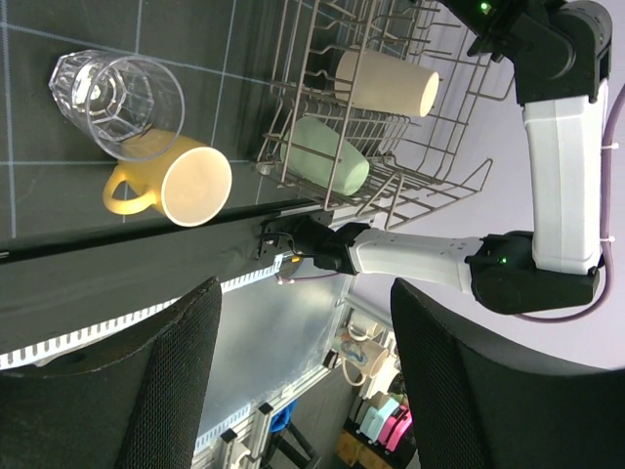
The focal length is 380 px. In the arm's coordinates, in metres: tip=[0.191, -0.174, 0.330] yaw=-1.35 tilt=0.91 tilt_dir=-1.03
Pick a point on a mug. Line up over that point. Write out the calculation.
Mug: at (186, 183)
Where the gripper would land: (4, 112)
Offset right in the image ≈ 0.089 m
Offset up in the image ≈ -0.067 m
Image right, in the arm's axes = (cos(yaw), sin(yaw)) = (cos(-1.35), sin(-1.35)) = (0.219, -0.976)
Image up, in the arm's axes = (-sin(yaw), cos(yaw)) = (0.976, 0.219)
Move = offset right · image right + offset up · image up = 0.089 · (0.219, -0.976) + (-0.067) · (0.976, 0.219) = (-0.046, -0.102) m
New position = tip + move = (0.191, -0.174) + (-0.046, -0.102) = (0.145, -0.276) m
Length of the move = √((-0.046)² + (-0.102)²) = 0.112 m
Lined up before moving (within 0.02 m)? 0.112 ≥ 0.02, so no
